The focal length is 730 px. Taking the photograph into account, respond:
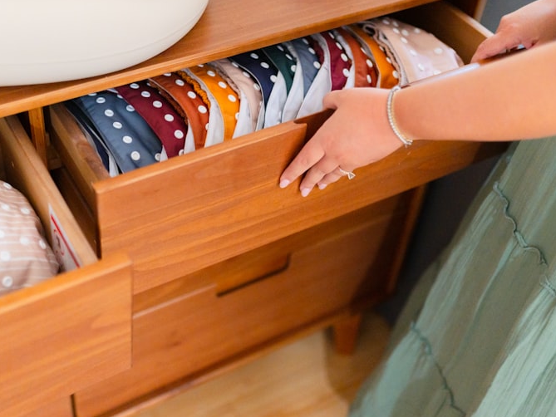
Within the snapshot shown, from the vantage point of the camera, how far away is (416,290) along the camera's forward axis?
1282 millimetres

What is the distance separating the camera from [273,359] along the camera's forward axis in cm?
145

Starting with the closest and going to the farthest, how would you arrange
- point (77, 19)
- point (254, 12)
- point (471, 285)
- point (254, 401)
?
point (77, 19) → point (254, 12) → point (471, 285) → point (254, 401)

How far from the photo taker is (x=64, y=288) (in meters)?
0.67

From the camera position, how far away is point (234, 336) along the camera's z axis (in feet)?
3.95

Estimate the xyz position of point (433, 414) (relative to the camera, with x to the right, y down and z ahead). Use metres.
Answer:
(0.24, 0.32, 1.17)

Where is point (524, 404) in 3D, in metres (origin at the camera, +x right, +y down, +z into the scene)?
(0.33, 0.26, 1.00)

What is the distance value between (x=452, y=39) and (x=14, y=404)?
78 centimetres

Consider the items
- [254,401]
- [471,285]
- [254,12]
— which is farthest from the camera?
[254,401]

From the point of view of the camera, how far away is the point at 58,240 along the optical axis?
2.64 feet

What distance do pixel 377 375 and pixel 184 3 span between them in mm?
745

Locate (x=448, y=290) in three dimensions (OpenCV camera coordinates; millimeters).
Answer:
(257, 124, 1125)

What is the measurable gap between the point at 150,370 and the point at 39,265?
1.28 feet

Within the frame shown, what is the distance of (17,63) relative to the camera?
74 cm

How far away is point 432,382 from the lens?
3.90 feet

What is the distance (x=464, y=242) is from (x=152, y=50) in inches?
21.3

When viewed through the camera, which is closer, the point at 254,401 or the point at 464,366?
the point at 464,366

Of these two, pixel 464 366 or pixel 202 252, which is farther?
pixel 464 366

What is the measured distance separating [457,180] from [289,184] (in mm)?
525

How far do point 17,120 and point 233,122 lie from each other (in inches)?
10.5

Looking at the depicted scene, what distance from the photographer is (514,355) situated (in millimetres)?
964

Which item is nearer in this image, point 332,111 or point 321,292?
point 332,111

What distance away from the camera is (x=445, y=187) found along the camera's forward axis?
1.33m
